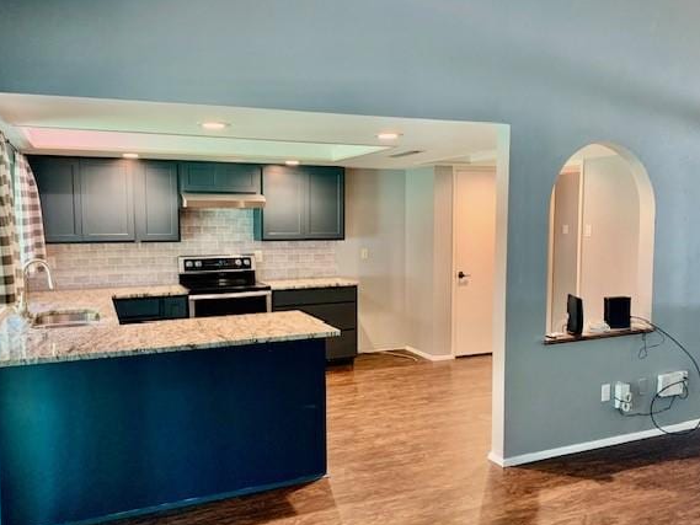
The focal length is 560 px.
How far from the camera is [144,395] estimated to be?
297cm

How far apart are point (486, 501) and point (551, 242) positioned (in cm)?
356

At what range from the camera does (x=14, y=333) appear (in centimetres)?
311

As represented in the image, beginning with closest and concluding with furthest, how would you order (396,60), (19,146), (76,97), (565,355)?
(76,97) → (396,60) → (565,355) → (19,146)

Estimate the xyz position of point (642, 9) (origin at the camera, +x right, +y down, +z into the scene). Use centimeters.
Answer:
(196, -170, 376)

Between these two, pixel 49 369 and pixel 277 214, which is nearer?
pixel 49 369

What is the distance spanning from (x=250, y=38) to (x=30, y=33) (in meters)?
0.95

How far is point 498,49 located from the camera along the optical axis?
3344 mm

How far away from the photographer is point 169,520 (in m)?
2.91

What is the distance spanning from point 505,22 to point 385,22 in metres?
0.81

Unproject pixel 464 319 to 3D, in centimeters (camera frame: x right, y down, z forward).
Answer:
(129, 64, 627)

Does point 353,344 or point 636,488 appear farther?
point 353,344

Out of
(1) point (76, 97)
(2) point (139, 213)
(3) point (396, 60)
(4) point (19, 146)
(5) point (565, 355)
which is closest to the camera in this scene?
(1) point (76, 97)

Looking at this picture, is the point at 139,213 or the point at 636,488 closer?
the point at 636,488

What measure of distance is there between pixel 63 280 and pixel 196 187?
4.91ft

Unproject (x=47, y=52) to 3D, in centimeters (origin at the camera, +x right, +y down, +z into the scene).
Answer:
(-132, -92, 247)

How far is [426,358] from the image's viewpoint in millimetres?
6178

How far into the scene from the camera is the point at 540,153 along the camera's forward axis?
3.49m

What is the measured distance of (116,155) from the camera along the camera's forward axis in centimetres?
498

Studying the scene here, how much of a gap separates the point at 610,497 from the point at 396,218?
12.9 feet

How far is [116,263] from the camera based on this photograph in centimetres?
539

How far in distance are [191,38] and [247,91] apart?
13.5 inches

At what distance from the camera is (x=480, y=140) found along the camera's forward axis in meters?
3.96
